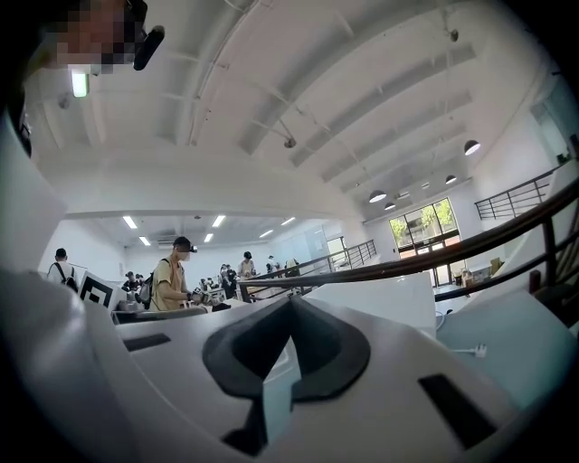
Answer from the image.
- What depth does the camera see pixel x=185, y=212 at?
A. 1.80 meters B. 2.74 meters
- A
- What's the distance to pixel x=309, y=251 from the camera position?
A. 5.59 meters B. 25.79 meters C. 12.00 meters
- A
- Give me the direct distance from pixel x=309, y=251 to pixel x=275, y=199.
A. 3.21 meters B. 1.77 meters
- A
